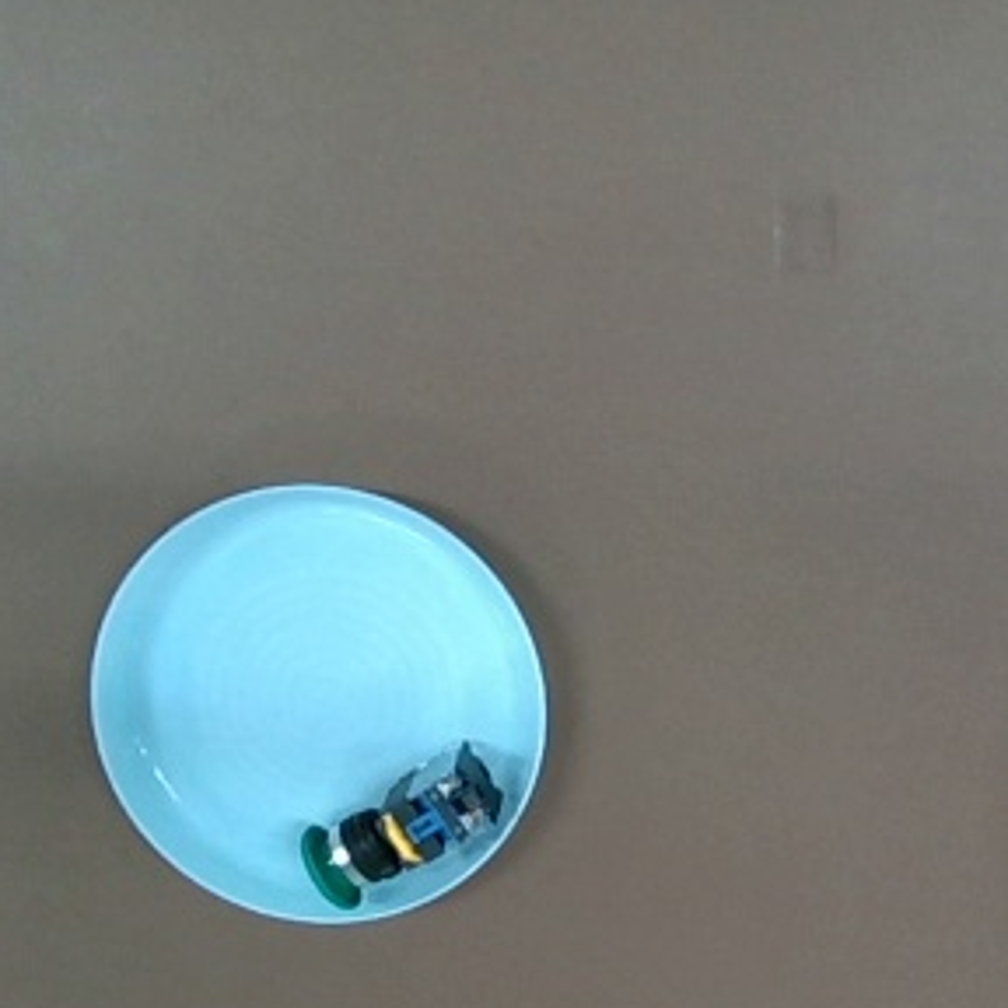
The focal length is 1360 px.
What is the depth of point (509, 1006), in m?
0.602
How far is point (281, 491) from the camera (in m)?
0.547
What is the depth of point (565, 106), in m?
0.521
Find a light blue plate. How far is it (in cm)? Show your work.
Position in the image: (302, 642)
Edge pixels: (92, 705), (544, 705)
Span in the image = 544 - 92 = 452 px
Actual span ≈ 18.7 cm
Distance from the camera = focal length · actual span / span in the image = 1360 · 18.7 / 452 = 56.3 cm
